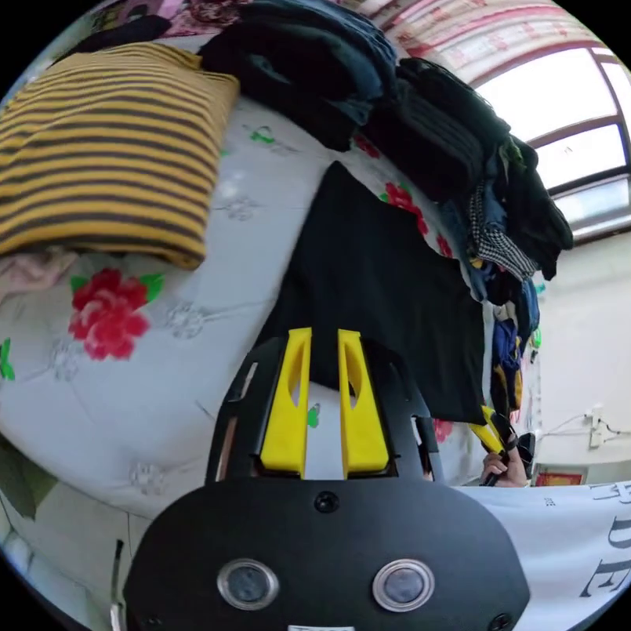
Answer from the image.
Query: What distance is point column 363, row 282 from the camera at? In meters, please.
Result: The depth is 0.306 m.
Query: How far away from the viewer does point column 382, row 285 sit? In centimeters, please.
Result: Point column 382, row 285 sits about 32.9 cm away.
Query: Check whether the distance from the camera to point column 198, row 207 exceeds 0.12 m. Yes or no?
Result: Yes.
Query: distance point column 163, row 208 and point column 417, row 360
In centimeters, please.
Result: About 39.6 cm.
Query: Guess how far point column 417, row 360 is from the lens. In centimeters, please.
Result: I'd estimate 34.7 cm.
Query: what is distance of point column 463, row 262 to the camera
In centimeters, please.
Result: It's roughly 59.1 cm from the lens.
